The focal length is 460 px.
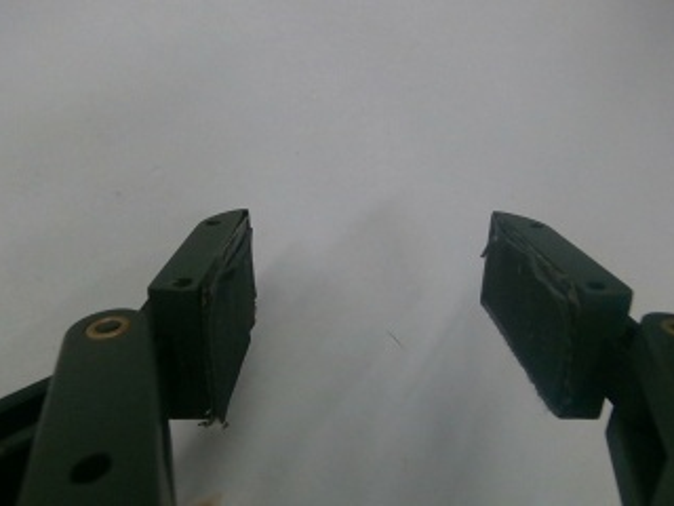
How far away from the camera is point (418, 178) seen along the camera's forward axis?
0.147 meters

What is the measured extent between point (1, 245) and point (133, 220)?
1.29 inches

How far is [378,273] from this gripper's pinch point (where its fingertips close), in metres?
0.029

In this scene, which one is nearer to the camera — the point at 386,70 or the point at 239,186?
the point at 239,186

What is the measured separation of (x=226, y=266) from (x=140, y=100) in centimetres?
8.6

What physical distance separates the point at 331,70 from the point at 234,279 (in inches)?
3.86

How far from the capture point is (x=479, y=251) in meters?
0.142

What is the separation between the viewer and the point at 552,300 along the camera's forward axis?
79mm

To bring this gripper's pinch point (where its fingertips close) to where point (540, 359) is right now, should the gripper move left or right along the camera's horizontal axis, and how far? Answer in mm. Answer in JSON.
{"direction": "right", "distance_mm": 32}

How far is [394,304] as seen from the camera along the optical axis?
0.132m

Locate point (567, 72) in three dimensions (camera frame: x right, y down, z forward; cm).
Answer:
(9.0, -7.0, 17.6)

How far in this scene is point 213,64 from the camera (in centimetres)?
14.9

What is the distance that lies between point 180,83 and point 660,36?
199 mm

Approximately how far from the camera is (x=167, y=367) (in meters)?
0.073

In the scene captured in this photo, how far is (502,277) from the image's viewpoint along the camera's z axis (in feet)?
0.324

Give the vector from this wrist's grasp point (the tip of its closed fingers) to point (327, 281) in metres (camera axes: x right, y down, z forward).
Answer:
(-0.008, 0.013, 0.023)

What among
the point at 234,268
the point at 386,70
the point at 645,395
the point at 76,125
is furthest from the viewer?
the point at 386,70

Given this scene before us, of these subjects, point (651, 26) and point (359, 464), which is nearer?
point (359, 464)

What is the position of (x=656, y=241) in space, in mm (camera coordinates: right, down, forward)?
(110, -4, 156)

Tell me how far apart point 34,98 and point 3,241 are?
45mm

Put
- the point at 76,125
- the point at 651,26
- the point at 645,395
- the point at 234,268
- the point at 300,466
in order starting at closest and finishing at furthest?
the point at 645,395, the point at 234,268, the point at 300,466, the point at 76,125, the point at 651,26

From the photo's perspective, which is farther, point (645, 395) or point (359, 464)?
point (359, 464)

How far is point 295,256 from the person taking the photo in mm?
131

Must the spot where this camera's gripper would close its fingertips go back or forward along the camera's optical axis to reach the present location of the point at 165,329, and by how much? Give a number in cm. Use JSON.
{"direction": "back", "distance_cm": 3.5}

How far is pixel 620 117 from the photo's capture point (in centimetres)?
17.3

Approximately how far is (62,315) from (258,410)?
5.5cm

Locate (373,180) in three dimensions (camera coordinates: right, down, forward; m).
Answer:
(0.012, -0.023, 0.144)
